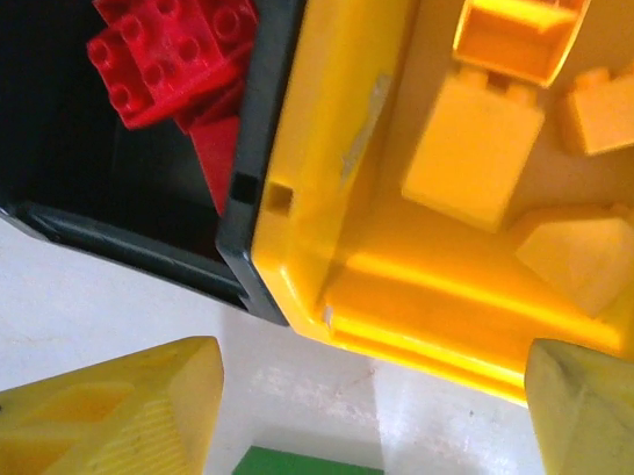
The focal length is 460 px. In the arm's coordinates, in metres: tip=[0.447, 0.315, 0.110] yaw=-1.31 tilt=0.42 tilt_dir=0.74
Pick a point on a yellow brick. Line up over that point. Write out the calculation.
Yellow brick: pixel (480, 135)
Where the gripper would land: (417, 264)
Error right in the image ~ 0.021 m
Error up in the image ~ 0.048 m
Image right, in the arm's axes = (cos(yaw), sin(yaw)) = (cos(-1.31), sin(-1.31)) = (0.258, -0.966)
Image up, in the arm's axes = (-sin(yaw), cos(yaw)) = (0.966, 0.258)
Move = error right * image right + error up * image up = 0.021 * (0.258, -0.966) + 0.048 * (0.966, 0.258) = (0.052, -0.008) m
Goal = tip + move = (0.447, 0.315) + (0.052, -0.008) = (0.499, 0.307) m
Distance to move = sqrt(0.052**2 + (-0.008)**2) = 0.053 m
Lined up already (within 0.02 m)? 0.053 >= 0.02, so no
